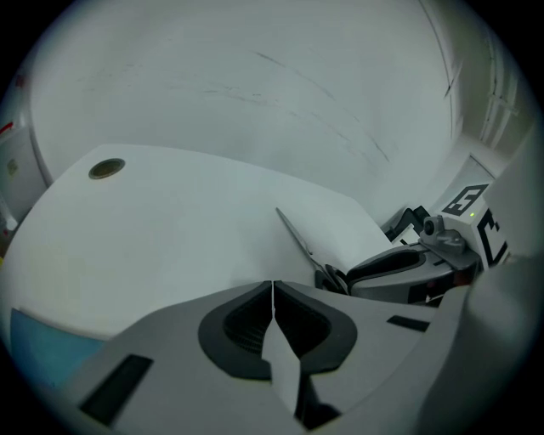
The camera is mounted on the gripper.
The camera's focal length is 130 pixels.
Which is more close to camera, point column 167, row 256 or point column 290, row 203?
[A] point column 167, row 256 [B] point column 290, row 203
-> A
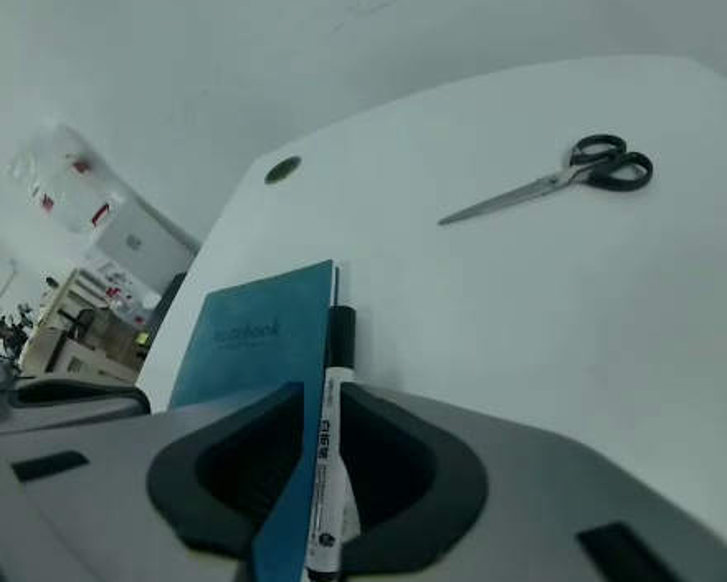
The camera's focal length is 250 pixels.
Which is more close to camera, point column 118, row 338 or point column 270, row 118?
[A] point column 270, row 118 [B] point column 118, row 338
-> A
